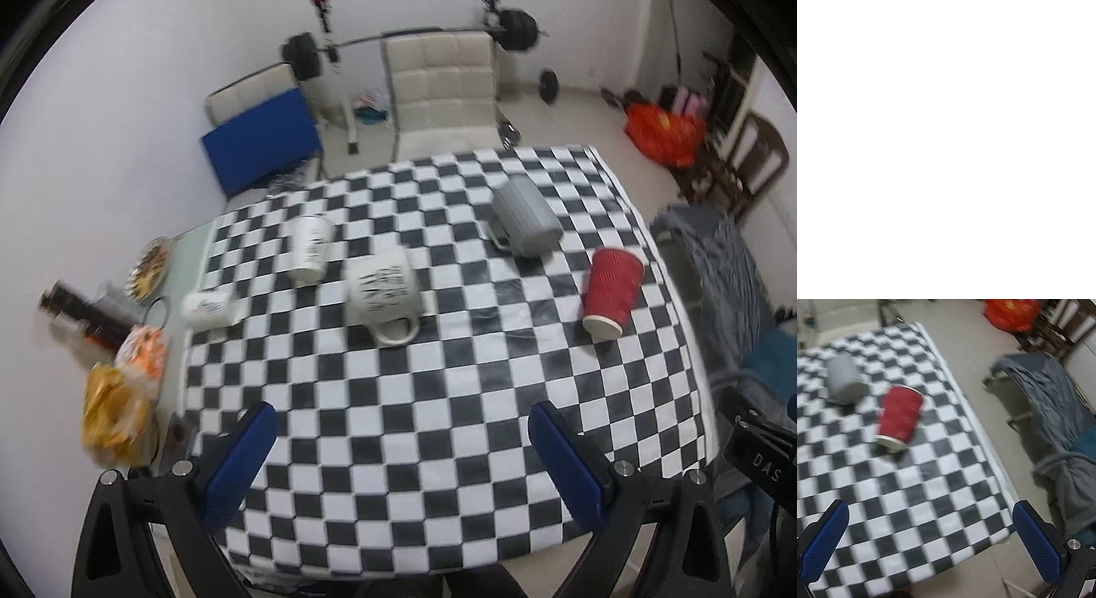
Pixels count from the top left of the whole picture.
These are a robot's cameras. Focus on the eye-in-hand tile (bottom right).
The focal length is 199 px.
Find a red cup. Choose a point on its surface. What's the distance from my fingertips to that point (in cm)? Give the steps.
Where the fingertips would meet: at (932, 499), depth ≈ 12.9 cm
Red cup: at (900, 415), depth ≈ 37.0 cm
Ahead = object depth - fingertip depth = 37.0 - 12.9 = 24.1 cm
Right of the fingertips ≈ -5.7 cm
Down from the fingertips ≈ -9.2 cm
Straight-line distance = √(ahead² + right² + down²) = √(24.1² + (-5.7)² + (-9.2)²) = 26.4 cm
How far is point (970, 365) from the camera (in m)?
1.577
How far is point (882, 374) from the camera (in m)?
0.487
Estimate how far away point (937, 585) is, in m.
0.897
